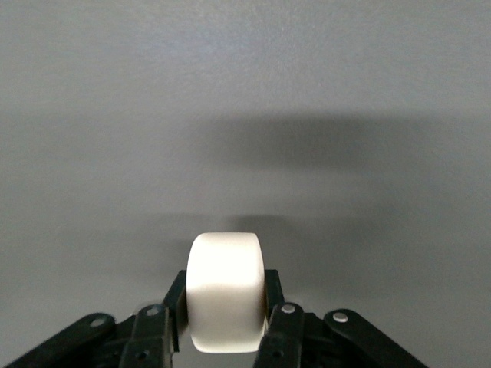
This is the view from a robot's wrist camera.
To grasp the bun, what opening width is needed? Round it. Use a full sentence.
Width-wise, the bun comes in at 0.04 m.
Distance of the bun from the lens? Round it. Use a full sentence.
Seen from the camera, the bun lies at a depth of 0.13 m.
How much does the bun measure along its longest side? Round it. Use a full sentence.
The longest visible dimension of the bun is 0.06 m.
